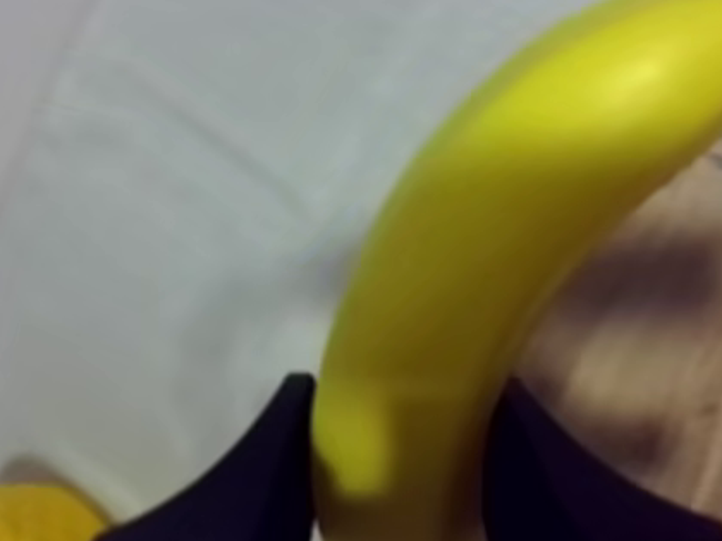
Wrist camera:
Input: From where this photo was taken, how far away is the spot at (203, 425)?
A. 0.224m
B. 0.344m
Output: B.
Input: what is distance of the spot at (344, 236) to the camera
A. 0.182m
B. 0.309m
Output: B.
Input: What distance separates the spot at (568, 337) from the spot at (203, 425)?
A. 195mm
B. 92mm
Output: A.
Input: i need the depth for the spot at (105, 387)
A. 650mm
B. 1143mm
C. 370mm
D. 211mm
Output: C.
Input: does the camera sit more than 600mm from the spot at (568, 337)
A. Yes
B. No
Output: B.
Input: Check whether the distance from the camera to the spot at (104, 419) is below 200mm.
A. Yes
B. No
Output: B.
